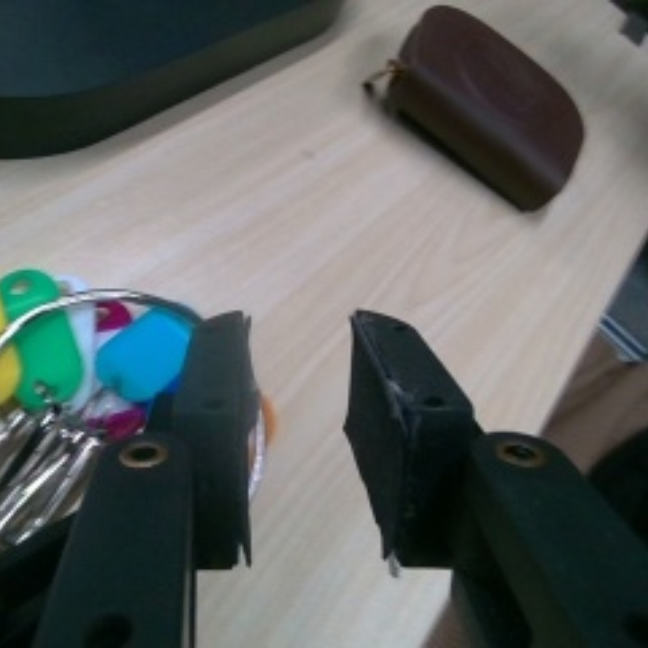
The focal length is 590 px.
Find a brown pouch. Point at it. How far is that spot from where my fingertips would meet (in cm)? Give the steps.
Where the fingertips would meet: pixel (293, 363), depth ≈ 11.4 cm
Brown pouch: pixel (471, 87), depth ≈ 27.7 cm
Ahead = object depth - fingertip depth = 27.7 - 11.4 = 16.3 cm
Right of the fingertips ≈ 9.8 cm
Down from the fingertips ≈ -12.0 cm
Distance = √(ahead² + right² + down²) = √(16.3² + 9.8² + (-12.0)²) = 22.5 cm
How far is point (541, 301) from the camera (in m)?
0.27
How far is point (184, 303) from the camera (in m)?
0.21
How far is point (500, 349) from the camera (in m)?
0.25
